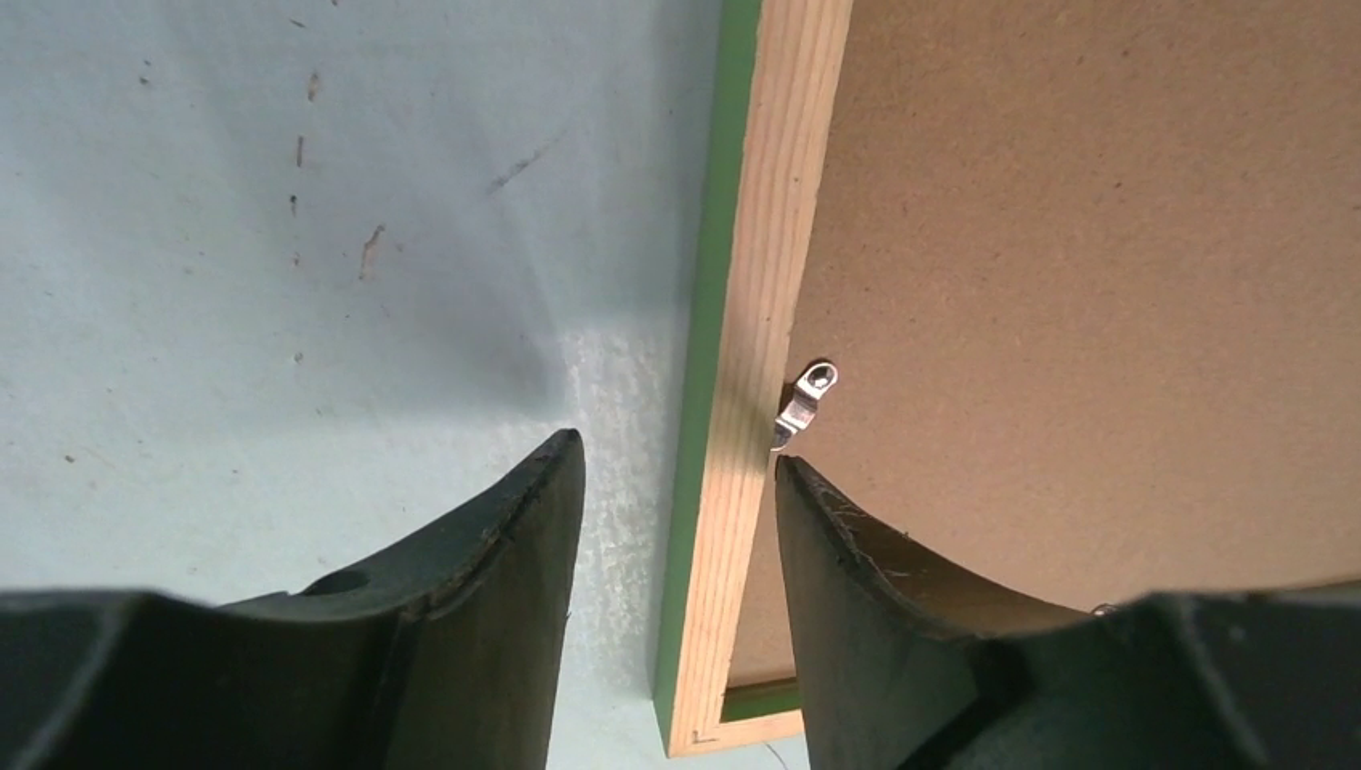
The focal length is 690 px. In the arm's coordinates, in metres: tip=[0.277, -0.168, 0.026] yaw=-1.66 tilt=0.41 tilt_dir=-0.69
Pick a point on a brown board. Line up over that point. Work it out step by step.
Brown board: at (1079, 300)
Going straight down, the gripper lands at: (658, 423)
Offset right in the image ≈ 0.108 m
Offset up in the image ≈ 0.022 m
Image right, in the arm's axes = (cos(yaw), sin(yaw)) = (cos(-1.66), sin(-1.66)) = (-0.089, -0.996)
Image up, in the arm's axes = (-sin(yaw), cos(yaw)) = (0.996, -0.089)
Move = offset right · image right + offset up · image up = 0.108 · (-0.089, -0.996) + 0.022 · (0.996, -0.089) = (0.012, -0.110) m
Target = tip + move = (0.277, -0.168) + (0.012, -0.110) = (0.289, -0.278) m
Length of the move = √(0.012² + (-0.110)²) = 0.111 m
Lined up to begin with (within 0.02 m)? 0.111 ≥ 0.02, so no
